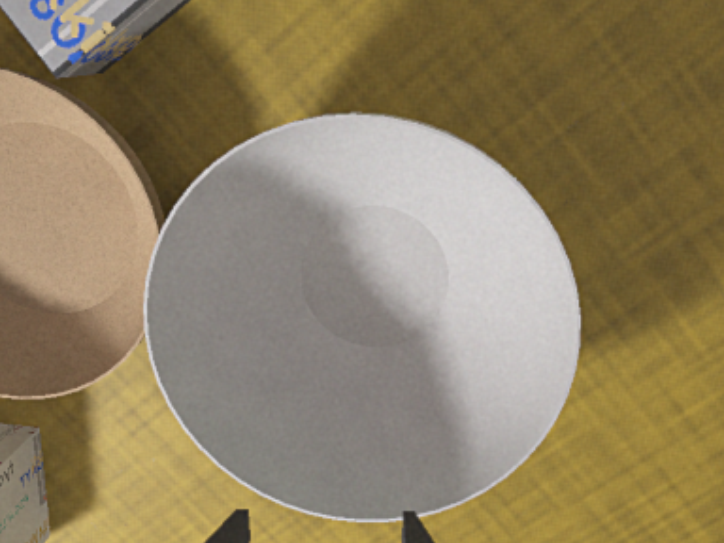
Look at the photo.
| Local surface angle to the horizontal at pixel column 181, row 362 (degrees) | 79° |
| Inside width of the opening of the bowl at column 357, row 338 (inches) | 6 in |
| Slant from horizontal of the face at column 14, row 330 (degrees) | 43° |
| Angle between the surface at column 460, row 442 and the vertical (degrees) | 25° |
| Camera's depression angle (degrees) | 71° |
